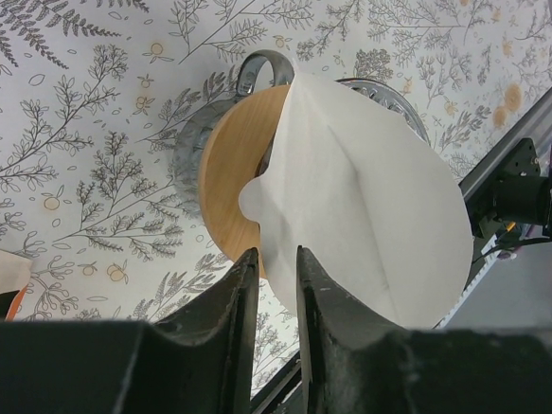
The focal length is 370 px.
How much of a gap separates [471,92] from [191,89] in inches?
14.16

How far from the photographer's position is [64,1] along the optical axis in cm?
24.7

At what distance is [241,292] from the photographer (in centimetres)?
9.9

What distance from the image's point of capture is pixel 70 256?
10.51 inches

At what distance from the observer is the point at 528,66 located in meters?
0.517

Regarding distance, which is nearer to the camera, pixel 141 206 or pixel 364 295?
pixel 364 295

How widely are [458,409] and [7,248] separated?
293mm

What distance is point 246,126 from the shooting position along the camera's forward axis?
8.10 inches

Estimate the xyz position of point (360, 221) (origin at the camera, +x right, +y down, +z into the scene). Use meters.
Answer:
(0.041, 0.007, 0.178)

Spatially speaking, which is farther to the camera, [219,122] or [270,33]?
[270,33]

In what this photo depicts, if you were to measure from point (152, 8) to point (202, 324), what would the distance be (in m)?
0.271

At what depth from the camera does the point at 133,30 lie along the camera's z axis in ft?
0.883

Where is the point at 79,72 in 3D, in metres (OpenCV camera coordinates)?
(-0.136, -0.093, 0.256)

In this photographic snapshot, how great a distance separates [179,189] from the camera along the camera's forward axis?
0.299 meters

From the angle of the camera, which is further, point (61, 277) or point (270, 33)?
point (270, 33)

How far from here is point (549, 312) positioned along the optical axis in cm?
62.8

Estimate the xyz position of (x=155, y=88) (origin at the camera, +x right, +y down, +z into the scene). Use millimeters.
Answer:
(-91, -89, 281)

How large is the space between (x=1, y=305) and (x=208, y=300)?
201 millimetres

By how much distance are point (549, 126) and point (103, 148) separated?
627 millimetres

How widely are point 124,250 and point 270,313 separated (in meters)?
0.148

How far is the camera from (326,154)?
0.563 feet

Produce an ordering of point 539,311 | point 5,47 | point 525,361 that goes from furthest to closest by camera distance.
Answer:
point 539,311 > point 5,47 > point 525,361

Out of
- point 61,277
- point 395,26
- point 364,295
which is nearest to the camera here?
point 364,295
